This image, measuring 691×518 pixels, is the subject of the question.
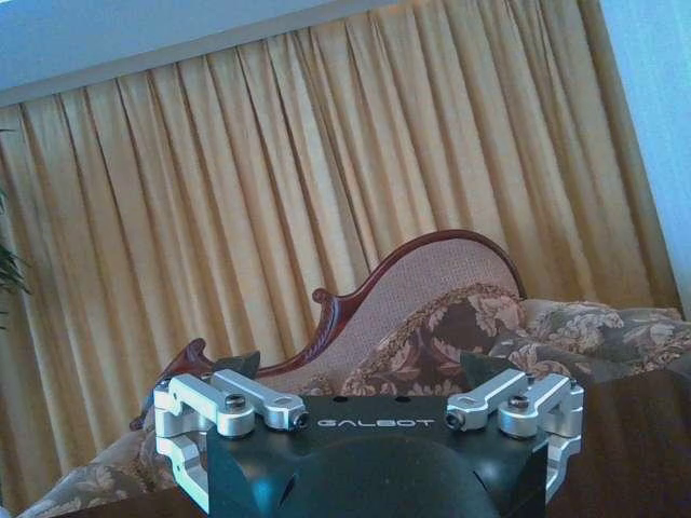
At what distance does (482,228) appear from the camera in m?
2.25

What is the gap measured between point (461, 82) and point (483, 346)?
153.6 cm

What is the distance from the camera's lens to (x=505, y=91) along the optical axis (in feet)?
7.52

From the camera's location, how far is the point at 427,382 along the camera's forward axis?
1403 millimetres

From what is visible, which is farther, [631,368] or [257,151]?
[257,151]

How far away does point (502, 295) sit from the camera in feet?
4.80

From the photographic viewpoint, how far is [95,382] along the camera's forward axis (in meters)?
2.27

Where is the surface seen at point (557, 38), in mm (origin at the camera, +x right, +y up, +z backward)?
(1184, 1224, -2286)

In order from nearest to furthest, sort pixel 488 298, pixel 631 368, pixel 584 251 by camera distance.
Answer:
pixel 631 368, pixel 488 298, pixel 584 251

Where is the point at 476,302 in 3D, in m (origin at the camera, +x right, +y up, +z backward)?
(0.465, -0.139, -1.443)

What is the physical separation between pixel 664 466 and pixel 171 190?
232.6cm

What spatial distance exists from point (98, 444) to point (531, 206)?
2654mm

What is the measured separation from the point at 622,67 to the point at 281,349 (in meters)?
2.08

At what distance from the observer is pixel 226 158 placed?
2.28 m

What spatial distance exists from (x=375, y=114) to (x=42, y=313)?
2119mm

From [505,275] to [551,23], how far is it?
1569mm

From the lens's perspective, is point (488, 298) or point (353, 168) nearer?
point (488, 298)

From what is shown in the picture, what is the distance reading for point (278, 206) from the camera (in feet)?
7.46

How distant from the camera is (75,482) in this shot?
130.3 centimetres

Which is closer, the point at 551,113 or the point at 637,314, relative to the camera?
the point at 637,314

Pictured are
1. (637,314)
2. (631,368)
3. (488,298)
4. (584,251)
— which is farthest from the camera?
(584,251)

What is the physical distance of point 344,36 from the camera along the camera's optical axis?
2305 mm

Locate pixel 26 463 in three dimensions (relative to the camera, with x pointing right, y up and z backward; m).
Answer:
(-1.693, -1.087, -2.260)
